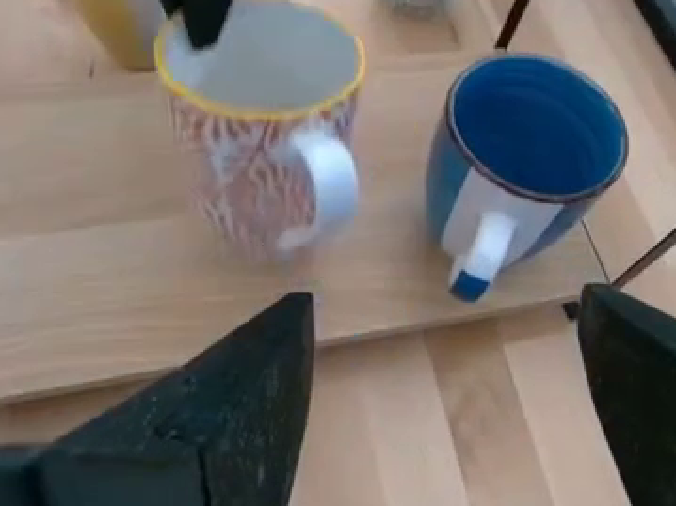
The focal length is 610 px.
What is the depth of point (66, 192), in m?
0.336
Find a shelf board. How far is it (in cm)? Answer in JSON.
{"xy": [66, 264], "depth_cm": 31.4}
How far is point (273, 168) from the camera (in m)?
0.235
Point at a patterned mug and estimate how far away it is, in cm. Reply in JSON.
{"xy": [262, 119], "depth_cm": 21.9}
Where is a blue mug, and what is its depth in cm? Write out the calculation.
Position in the image: (520, 151)
Endpoints: (427, 218), (599, 87)
Size in the image = sqrt((599 - 427)^2 + (218 - 87)^2) = 216 px
Physical size ≈ 10.9 cm
Depth = focal length * physical size / size in the image = 610 * 10.9 / 216 = 30.8 cm
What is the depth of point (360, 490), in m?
0.322
